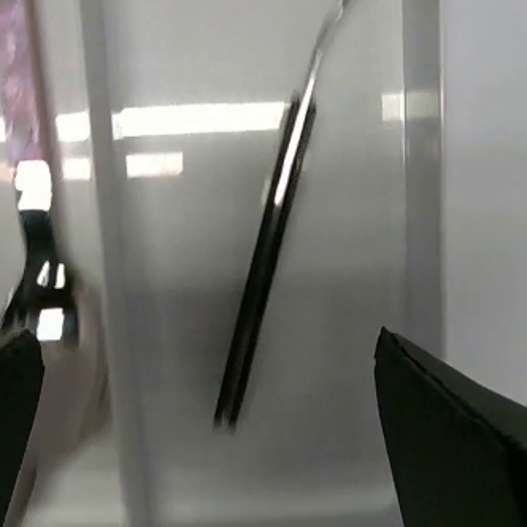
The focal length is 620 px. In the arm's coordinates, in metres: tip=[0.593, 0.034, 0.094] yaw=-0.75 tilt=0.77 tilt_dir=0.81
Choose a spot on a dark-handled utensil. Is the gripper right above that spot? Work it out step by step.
Dark-handled utensil: pixel (265, 267)
Going straight down, the gripper lands at: (213, 299)
Offset right in the image ≈ 0.017 m
Offset up in the image ≈ 0.012 m
Image right, in the arm's axes = (cos(yaw), sin(yaw)) = (cos(-0.75), sin(-0.75)) = (0.732, -0.682)
Image up, in the arm's axes = (-sin(yaw), cos(yaw)) = (0.682, 0.732)
Move = offset right · image right + offset up · image up = 0.017 · (0.732, -0.682) + 0.012 · (0.682, 0.732) = (0.021, -0.003) m
Target = tip + move = (0.593, 0.034) + (0.021, -0.003) = (0.614, 0.031) m
Distance to move = √(0.021² + (-0.003)²) = 0.021 m
Lined up (within 0.02 m)? 0.021 ≥ 0.02, so no
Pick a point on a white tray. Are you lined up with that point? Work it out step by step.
White tray: pixel (99, 124)
Going straight down, the gripper lands at: (213, 299)
Offset right in the image ≈ -0.039 m
Offset up in the image ≈ 0.059 m
Image right, in the arm's axes = (cos(yaw), sin(yaw)) = (cos(-0.75), sin(-0.75)) = (0.732, -0.682)
Image up, in the arm's axes = (-sin(yaw), cos(yaw)) = (0.682, 0.732)
Move = offset right · image right + offset up · image up = -0.039 · (0.732, -0.682) + 0.059 · (0.682, 0.732) = (0.012, 0.070) m
Target = tip + move = (0.593, 0.034) + (0.012, 0.070) = (0.605, 0.104) m
Distance to move = √(0.012² + 0.070²) = 0.071 m
Lined up (within 0.02 m)? 0.071 ≥ 0.02, so no
